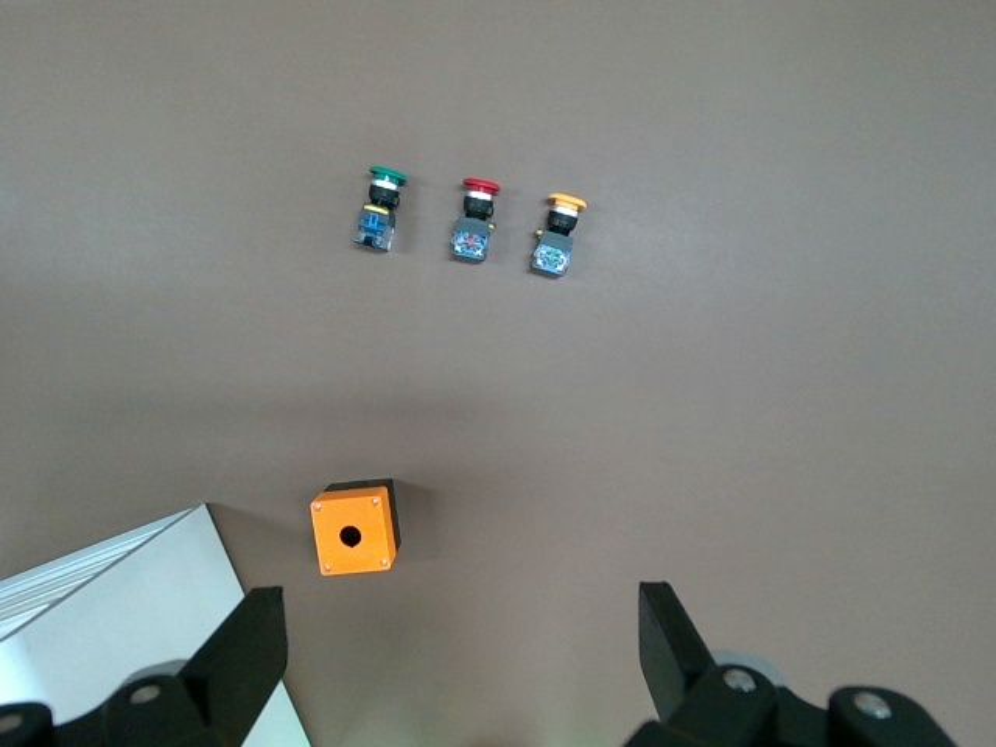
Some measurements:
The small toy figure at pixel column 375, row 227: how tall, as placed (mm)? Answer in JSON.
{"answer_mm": 37}
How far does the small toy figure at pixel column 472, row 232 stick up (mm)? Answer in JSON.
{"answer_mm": 27}
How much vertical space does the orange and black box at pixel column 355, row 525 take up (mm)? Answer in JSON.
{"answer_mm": 64}
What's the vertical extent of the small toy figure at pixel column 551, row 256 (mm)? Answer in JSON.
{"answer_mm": 29}
